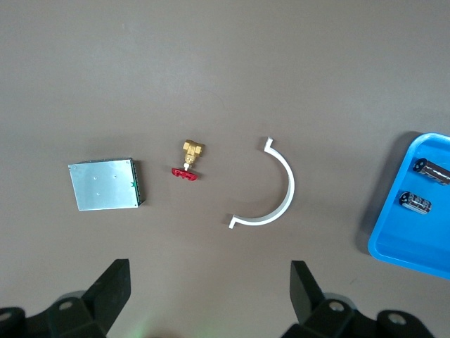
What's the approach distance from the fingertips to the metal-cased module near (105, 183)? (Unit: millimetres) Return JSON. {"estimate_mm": 378}
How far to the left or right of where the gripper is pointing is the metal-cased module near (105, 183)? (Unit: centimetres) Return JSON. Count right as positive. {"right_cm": -23}
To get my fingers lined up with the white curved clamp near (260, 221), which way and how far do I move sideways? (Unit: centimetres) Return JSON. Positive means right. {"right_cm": 8}
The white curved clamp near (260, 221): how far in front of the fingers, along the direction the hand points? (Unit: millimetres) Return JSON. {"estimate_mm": 381}
